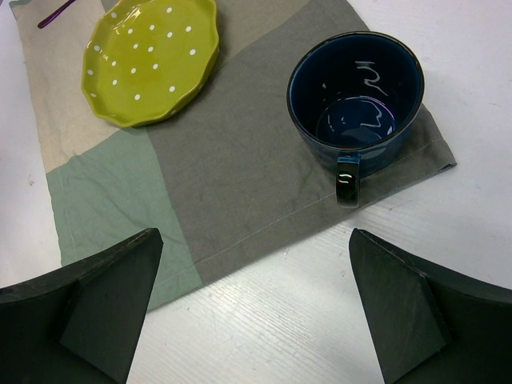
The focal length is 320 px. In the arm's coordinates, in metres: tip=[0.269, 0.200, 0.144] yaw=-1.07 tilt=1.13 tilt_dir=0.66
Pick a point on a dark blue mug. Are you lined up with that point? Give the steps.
Dark blue mug: at (354, 96)
Going straight down, the gripper lands at: (307, 250)
Gap right in the picture: about 0.051 m
Gap up in the picture: about 0.135 m
Picture right, in the arm's axes = (cos(yaw), sin(yaw)) = (cos(-1.07), sin(-1.07)) = (0.480, -0.877)
Picture up, in the arm's axes = (-sin(yaw), cos(yaw)) = (0.877, 0.480)
Move = gap right * picture right + gap up * picture up = 0.051 * (0.480, -0.877) + 0.135 * (0.877, 0.480) = (0.143, 0.020) m
New position = tip + move = (0.269, 0.200) + (0.143, 0.020) = (0.412, 0.220) m
Distance to move = sqrt(0.143^2 + 0.020^2) = 0.144 m
Lined up (within 0.02 m)? 0.144 >= 0.02, so no
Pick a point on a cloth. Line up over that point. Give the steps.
Cloth: at (222, 175)
Going straight down, the gripper lands at: (307, 250)
Gap right in the picture: about -0.082 m
Gap up in the picture: about 0.077 m
Picture right, in the arm's axes = (cos(yaw), sin(yaw)) = (cos(-1.07), sin(-1.07)) = (0.480, -0.877)
Picture up, in the arm's axes = (-sin(yaw), cos(yaw)) = (0.877, 0.480)
Move = gap right * picture right + gap up * picture up = -0.082 * (0.480, -0.877) + 0.077 * (0.877, 0.480) = (0.028, 0.109) m
New position = tip + move = (0.269, 0.200) + (0.028, 0.109) = (0.297, 0.309) m
Distance to move = sqrt(0.028^2 + 0.109^2) = 0.113 m
Already lined up (within 0.02 m)? 0.113 >= 0.02, so no
